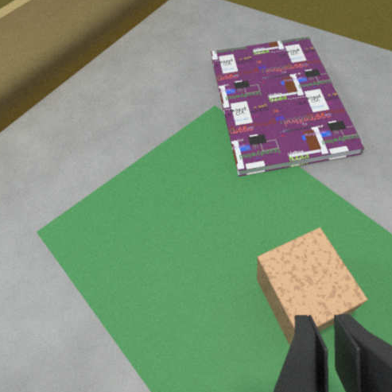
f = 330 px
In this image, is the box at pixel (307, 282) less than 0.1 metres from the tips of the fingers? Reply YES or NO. NO
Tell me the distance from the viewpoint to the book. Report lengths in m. approx. 0.457 metres
